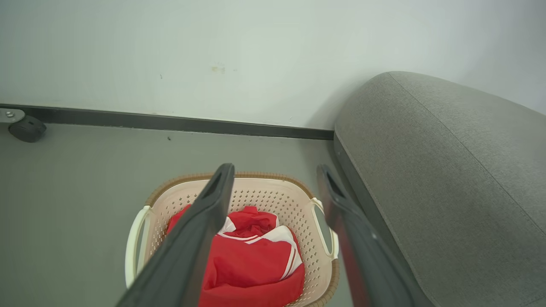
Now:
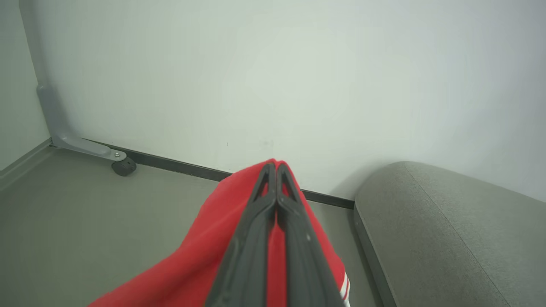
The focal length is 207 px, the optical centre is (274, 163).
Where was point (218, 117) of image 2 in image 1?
[134, 34]
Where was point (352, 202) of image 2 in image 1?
[332, 132]
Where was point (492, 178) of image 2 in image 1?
[477, 85]
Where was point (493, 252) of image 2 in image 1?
[503, 159]
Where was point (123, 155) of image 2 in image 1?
[20, 114]
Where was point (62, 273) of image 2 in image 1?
out of view
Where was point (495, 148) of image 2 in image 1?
[486, 46]
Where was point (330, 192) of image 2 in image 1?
[305, 125]
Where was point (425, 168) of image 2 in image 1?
[414, 76]
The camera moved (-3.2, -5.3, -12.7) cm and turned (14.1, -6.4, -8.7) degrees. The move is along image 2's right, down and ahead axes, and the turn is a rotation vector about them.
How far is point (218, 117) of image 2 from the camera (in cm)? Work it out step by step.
Match in image 1: (134, 34)
Lens distortion: too large to triangulate
Estimated depth ≈ 61.4 cm
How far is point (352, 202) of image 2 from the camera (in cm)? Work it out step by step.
Match in image 1: (332, 132)
Lens distortion: small
With the camera's turn undone = (332, 132) rotated by (-14.1, 6.4, 8.7) degrees = (358, 194)
Shift in y = 194 - 202 = -8 px, too small to triangulate
Estimated depth ≈ 85.7 cm
